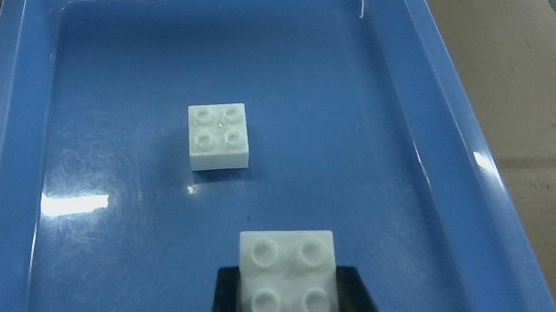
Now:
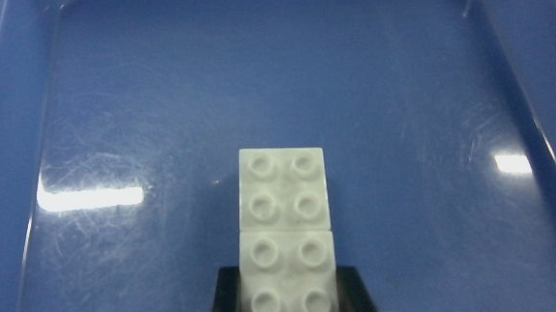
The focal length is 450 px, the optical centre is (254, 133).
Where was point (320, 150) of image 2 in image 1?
[244, 102]
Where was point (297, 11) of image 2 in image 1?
[236, 14]
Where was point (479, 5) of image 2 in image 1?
[366, 11]
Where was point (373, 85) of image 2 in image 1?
[288, 65]
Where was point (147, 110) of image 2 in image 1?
[127, 82]
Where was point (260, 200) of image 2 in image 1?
[204, 133]
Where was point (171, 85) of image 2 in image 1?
[144, 65]
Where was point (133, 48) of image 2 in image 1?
[117, 39]
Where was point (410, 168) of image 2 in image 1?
[309, 119]
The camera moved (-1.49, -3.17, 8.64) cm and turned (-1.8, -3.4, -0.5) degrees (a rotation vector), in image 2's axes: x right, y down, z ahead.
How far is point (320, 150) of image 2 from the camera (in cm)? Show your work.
In image 1: (244, 102)
Lens distortion: small
Without the rotation = (244, 102) rotated by (1.8, 3.4, 0.5) degrees = (271, 88)
Parallax in y = 88 - 150 = -62 px
Pixels from centre = 88 - 133 = -45 px
Depth = (focal length * move down - pixels from centre * move ahead) / parallax = (450 * (-3.17) - (-45) * 8.64) / (-62) = (-1426.5 - (-388.8)) / (-62) = -1037.7 / (-62) = 16.7 cm
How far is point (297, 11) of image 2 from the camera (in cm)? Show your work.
In image 1: (236, 14)
Lens distortion: small
Without the rotation = (236, 14) rotated by (1.8, 3.4, 0.5) degrees = (264, -1)
Parallax in x = 264 - 297 = -33 px
Pixels from centre = 264 - 254 = 10 px
Depth = (focal length * move right - pixels from centre * move ahead) / parallax = (450 * (-1.49) - 10 * 8.64) / (-33) = (-670.5 - 86.4) / (-33) = -756.9 / (-33) = 22.9 cm
